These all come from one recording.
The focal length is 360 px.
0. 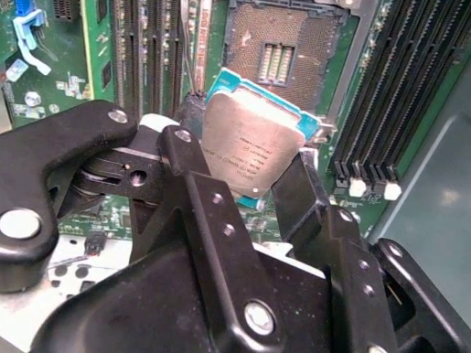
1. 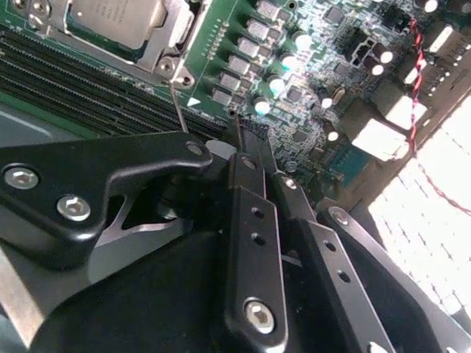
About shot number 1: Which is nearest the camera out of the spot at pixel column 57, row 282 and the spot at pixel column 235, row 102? spot at pixel column 57, row 282
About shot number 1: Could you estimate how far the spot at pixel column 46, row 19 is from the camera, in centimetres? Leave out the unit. 17.7
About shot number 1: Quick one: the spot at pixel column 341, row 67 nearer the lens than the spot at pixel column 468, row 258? No
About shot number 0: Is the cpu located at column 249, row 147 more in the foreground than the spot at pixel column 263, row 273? No
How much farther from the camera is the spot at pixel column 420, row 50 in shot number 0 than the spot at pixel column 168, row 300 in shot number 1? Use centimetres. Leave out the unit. 9.9
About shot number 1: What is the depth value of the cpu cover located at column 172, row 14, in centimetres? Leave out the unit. 17.4
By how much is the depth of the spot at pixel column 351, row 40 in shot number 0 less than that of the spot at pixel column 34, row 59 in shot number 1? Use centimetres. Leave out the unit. 2.7
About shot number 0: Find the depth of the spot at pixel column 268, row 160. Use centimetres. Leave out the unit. 14.3
